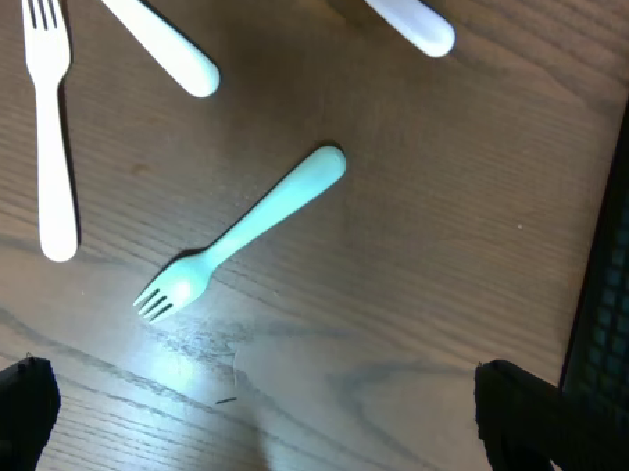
Must the gripper travel right to line up horizontally with the white plastic fork at (178, 286), which stays where it is? True or false?
False.
The white handle at (188, 64) moves left: farther from gripper? True or false?
True.
Would the fingertips end up beyond the white handle at (188, 64) if the gripper moved forward exactly 440 mm? True or false?
True.
Tell me whether the white handle at (188, 64) needs to go down or up in the image to reach the white plastic fork at (178, 286).
Down.
